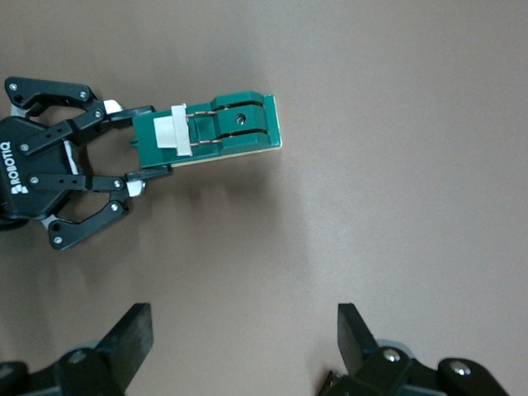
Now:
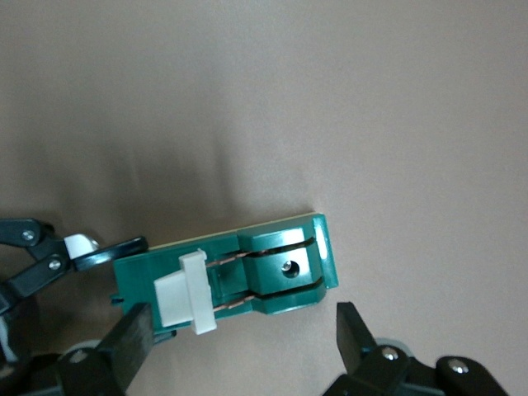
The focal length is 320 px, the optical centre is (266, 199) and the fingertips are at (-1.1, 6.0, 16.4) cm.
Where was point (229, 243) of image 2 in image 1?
[204, 105]
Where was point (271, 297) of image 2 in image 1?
[226, 136]
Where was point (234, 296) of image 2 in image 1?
[205, 140]
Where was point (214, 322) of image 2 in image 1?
[190, 150]
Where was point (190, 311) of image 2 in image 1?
[175, 141]
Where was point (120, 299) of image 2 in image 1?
[136, 140]
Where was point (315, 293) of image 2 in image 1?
[257, 136]
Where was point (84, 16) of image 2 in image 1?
out of view
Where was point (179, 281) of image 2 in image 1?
[169, 120]
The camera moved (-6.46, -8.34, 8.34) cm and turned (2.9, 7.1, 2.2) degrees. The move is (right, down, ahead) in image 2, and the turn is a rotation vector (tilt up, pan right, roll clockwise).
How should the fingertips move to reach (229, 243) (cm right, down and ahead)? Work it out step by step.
Same point in image 1: (204, 105)
Lens distortion: small
Without the rotation = (204, 105) rotated by (-2.9, -7.1, -2.2) degrees = (159, 123)
Disparity in y = 123 - 243 = -120 px
Pixels from centre = 123 - 199 = -76 px
Depth = (focal length * move down - pixels from centre * move ahead) / disparity = (320 * (-8.34) - (-76) * 8.34) / (-120) = (-2668.8 - (-633.84)) / (-120) = -2034.96 / (-120) = 17.0 cm
Right of the camera = (x - centre x) * depth / focal length = (229 - 266) * 17.0 / 320 = -2.0 cm
Down from the camera = (y - centre y) * depth / focal length = (243 - 199) * 17.0 / 320 = 2.3 cm
Offset = (right, down, depth) - fingertips = (-2.0, 2.3, 17.0) - (-1.1, 6.0, 16.4) = (-0.9, -3.7, 0.6) cm
Is that point where the fingertips would close? no
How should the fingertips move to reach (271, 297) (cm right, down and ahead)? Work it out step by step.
Same point in image 1: (226, 136)
Lens distortion: small
Without the rotation = (226, 136) rotated by (-2.9, -7.1, -2.2) degrees = (183, 154)
Disparity in y = 154 - 297 = -143 px
Pixels from centre = 154 - 199 = -45 px
Depth = (focal length * move down - pixels from centre * move ahead) / disparity = (320 * (-8.34) - (-45) * 8.34) / (-143) = (-2668.8 - (-375.3)) / (-143) = -2293.5 / (-143) = 16.0 cm
Right of the camera = (x - centre x) * depth / focal length = (271 - 266) * 16.0 / 320 = 0.2 cm
Down from the camera = (y - centre y) * depth / focal length = (297 - 199) * 16.0 / 320 = 4.9 cm
Offset = (right, down, depth) - fingertips = (0.2, 4.9, 16.0) - (-1.1, 6.0, 16.4) = (1.3, -1.1, -0.4) cm
Is that point where the fingertips would close? maybe
